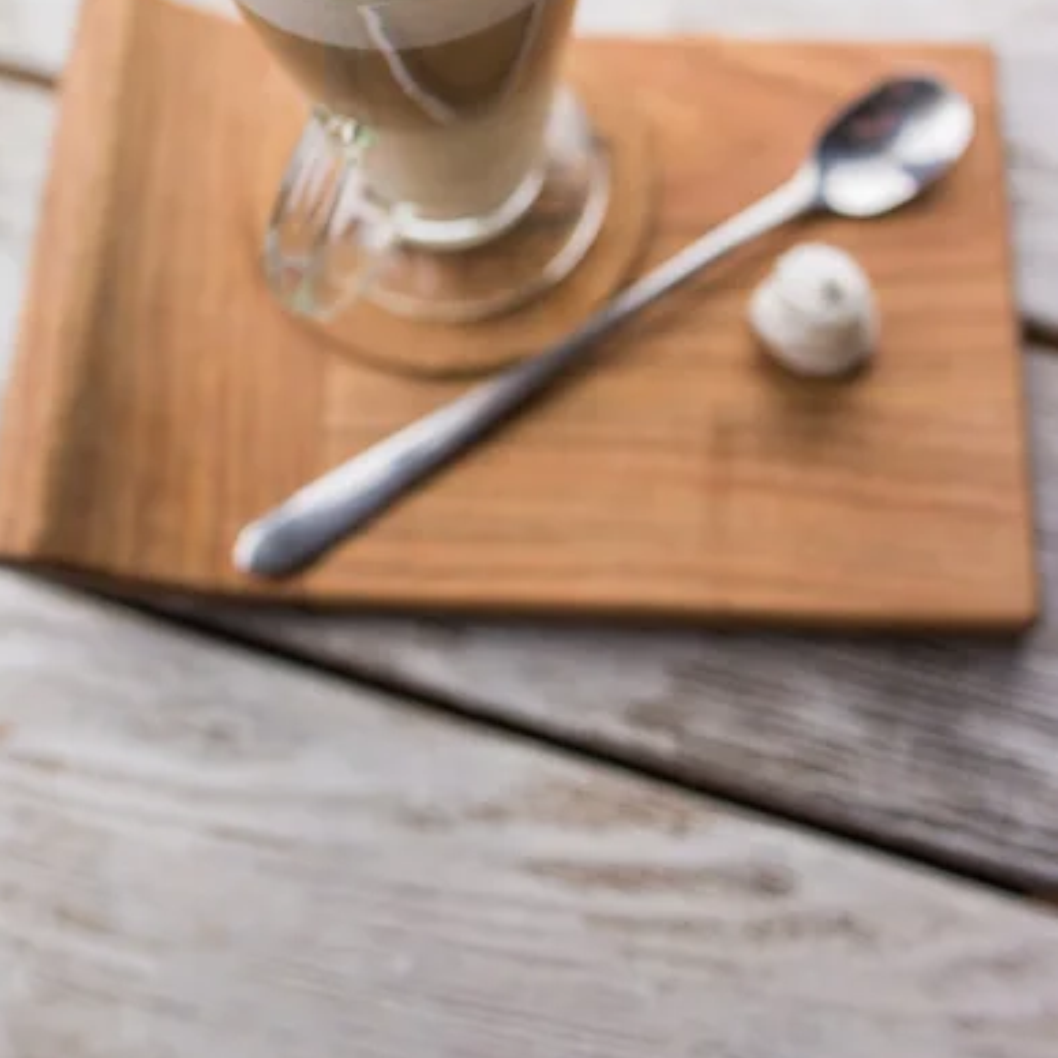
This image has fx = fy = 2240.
Operator: Give the 3D distance separating the wooden plank near (601,454) and the metal teaspoon near (824,181). Report lengths in meters. No need to be exact.
Robot: 0.08
Operator: I want to know how far point (451,323) is from the camera. Report lengths in meters. No need to be exact.
Robot: 0.47
Operator: Could you check if the wooden plank near (601,454) is closer to the camera than 0.21 m?
Robot: no
